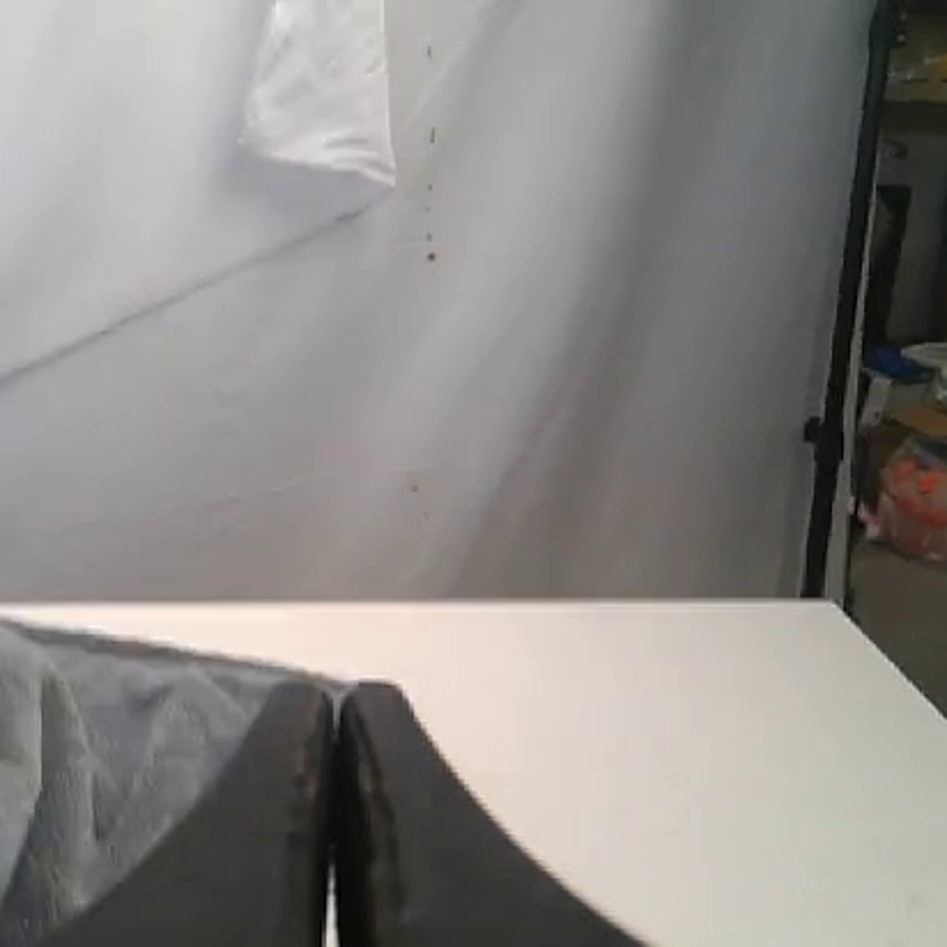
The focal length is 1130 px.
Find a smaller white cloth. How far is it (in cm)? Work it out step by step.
Pixel: (325, 81)
Endpoints: (249, 93), (387, 93)
Size in the image = 387 - 249 = 138 px
True size ≈ 13.1 cm
Depth = focal length · true size / size in the image = 1130 · 13.1 / 138 = 107.3 cm
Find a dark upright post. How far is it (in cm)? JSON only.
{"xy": [847, 299], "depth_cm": 120.3}
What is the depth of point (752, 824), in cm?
49.4
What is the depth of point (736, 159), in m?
1.170
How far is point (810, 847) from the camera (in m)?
0.479
